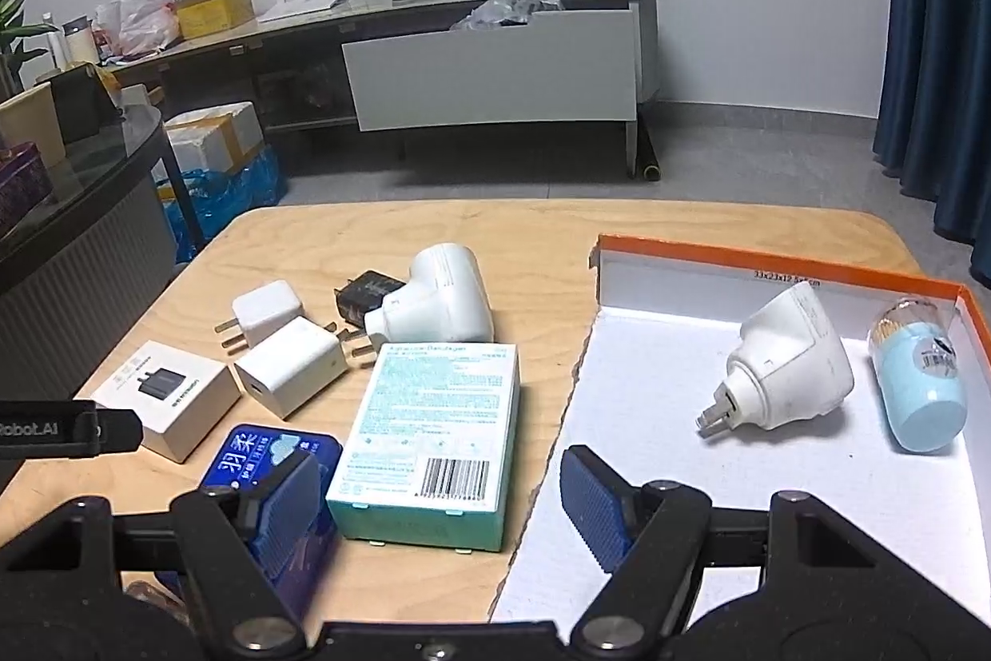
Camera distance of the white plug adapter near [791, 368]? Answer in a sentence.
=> The white plug adapter near [791, 368] appears at a camera distance of 0.226 m.
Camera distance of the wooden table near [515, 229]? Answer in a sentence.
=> The wooden table near [515, 229] appears at a camera distance of 0.438 m.
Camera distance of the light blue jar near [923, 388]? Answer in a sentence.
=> The light blue jar near [923, 388] appears at a camera distance of 0.202 m.
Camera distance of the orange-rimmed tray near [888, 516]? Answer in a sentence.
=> The orange-rimmed tray near [888, 516] appears at a camera distance of 0.198 m.
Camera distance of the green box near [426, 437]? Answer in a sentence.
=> The green box near [426, 437] appears at a camera distance of 0.248 m.
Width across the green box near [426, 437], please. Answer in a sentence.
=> A grasp on the green box near [426, 437] requires a jaw opening of about 0.071 m.
